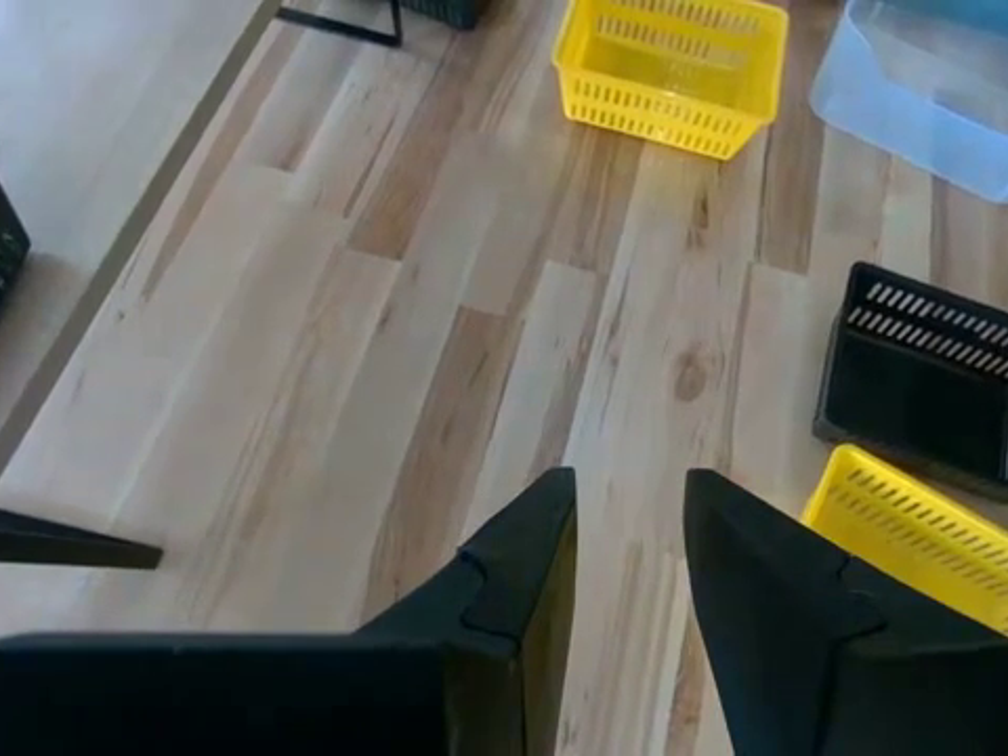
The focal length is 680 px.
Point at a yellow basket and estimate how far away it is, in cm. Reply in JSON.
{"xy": [666, 64], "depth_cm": 53.0}
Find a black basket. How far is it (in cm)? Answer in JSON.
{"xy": [956, 381], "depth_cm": 45.4}
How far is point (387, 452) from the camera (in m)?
0.394
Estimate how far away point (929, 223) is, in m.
0.503
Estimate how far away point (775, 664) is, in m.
0.072
